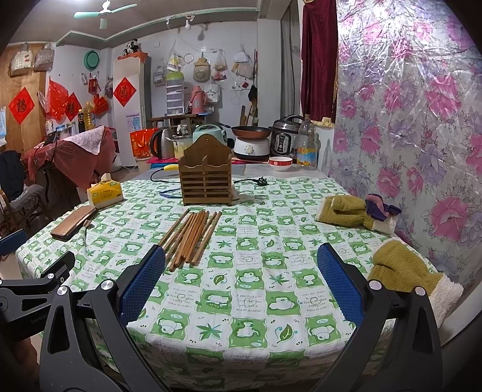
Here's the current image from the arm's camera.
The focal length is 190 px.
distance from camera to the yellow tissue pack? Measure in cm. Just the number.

47.5

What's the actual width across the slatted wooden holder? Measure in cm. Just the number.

14.4

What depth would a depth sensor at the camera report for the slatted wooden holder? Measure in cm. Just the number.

48.5

